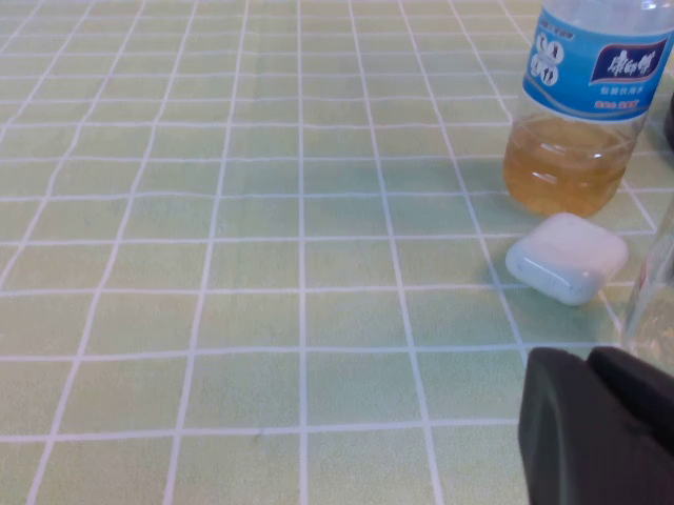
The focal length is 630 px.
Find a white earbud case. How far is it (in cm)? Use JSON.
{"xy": [568, 256], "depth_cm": 30.1}
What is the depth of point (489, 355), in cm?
27.9
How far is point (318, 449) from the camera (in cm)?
24.3
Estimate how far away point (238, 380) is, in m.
0.27
